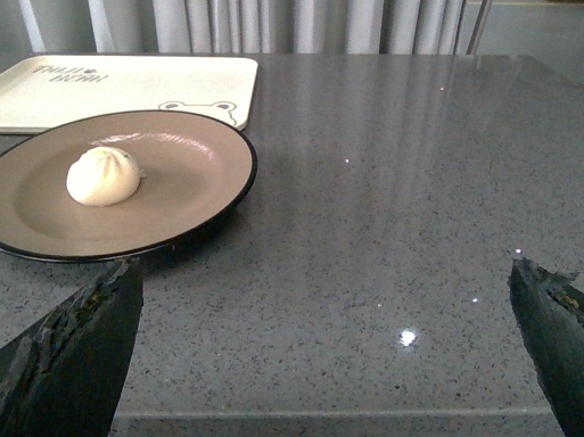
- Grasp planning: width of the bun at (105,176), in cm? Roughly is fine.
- Around 6 centimeters
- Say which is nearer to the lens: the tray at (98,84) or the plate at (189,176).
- The plate
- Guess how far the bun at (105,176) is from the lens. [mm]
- Around 359 millimeters
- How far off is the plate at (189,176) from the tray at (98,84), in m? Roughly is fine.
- Around 0.34 meters
